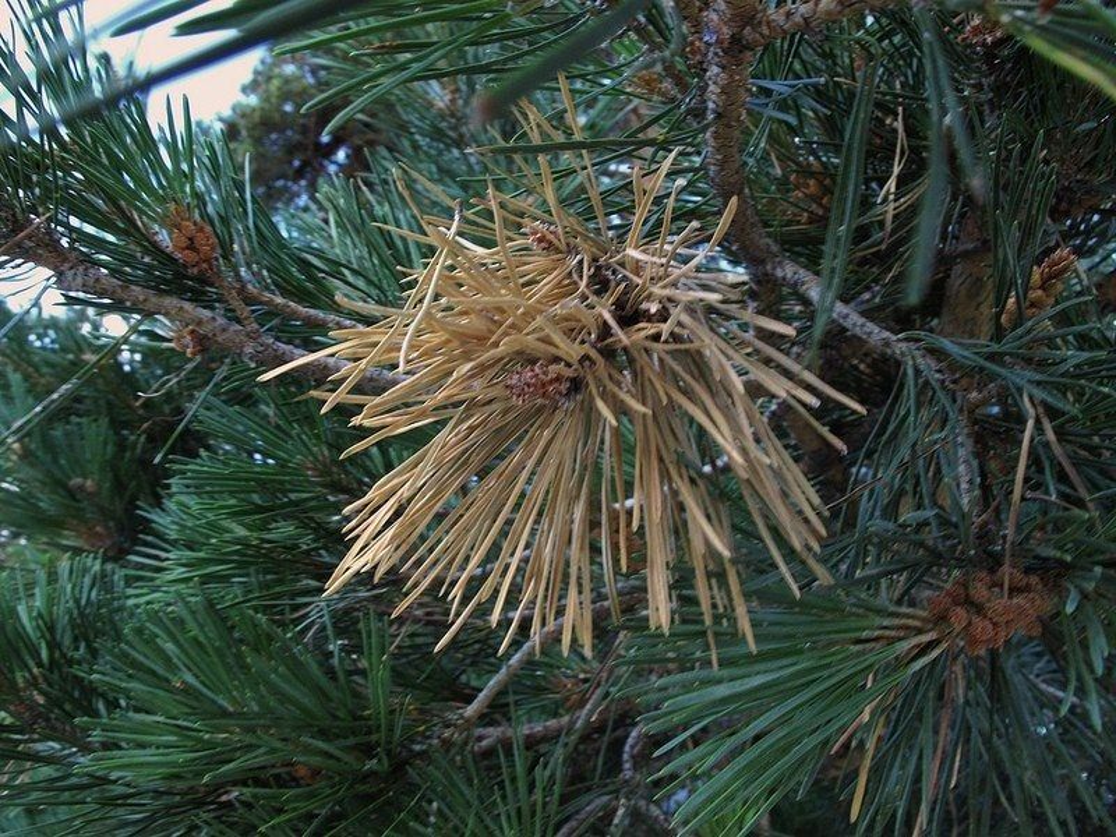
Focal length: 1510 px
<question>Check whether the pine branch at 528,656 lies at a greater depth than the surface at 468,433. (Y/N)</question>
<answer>Y</answer>
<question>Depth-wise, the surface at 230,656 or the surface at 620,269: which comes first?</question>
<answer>surface at 620,269</answer>
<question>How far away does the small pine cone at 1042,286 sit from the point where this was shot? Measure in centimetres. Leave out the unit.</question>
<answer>42.4</answer>
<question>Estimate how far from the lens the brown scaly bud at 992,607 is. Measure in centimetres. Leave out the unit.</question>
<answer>37.8</answer>
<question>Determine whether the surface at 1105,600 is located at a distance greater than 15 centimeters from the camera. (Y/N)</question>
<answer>Y</answer>
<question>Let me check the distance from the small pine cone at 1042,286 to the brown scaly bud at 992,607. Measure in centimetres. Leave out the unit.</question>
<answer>10.0</answer>
